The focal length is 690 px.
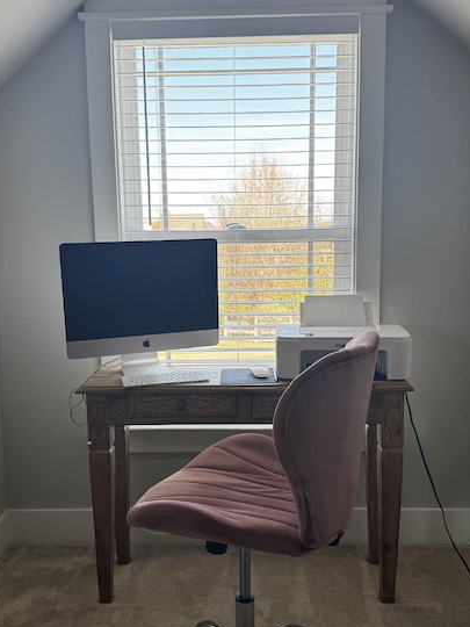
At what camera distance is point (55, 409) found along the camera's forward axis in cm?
286

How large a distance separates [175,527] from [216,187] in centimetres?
154

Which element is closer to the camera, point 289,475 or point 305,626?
point 289,475

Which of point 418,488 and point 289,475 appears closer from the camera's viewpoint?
point 289,475

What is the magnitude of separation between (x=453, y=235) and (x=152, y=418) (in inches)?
54.7

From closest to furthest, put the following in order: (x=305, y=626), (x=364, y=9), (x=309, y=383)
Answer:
(x=309, y=383) → (x=305, y=626) → (x=364, y=9)

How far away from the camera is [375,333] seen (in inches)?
67.8

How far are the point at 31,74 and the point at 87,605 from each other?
6.58ft

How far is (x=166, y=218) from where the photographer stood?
2829 mm

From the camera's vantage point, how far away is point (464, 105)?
2.68m

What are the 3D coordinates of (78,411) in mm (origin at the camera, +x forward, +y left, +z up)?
(2849, 654, -411)

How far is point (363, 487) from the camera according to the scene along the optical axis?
9.22 ft

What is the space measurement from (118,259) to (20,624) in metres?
1.29

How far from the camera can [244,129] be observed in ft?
9.04

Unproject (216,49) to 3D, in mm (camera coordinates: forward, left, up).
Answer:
(2753, 73, 1036)

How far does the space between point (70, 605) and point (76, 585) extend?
141 millimetres

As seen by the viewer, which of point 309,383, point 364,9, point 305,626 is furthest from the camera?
point 364,9

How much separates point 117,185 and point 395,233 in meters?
1.12

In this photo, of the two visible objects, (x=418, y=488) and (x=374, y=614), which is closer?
(x=374, y=614)

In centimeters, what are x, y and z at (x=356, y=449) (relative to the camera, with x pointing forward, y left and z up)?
(174, -31, -35)

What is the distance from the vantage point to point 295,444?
1.53m

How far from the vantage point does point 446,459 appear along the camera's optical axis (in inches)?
111

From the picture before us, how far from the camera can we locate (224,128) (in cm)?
276
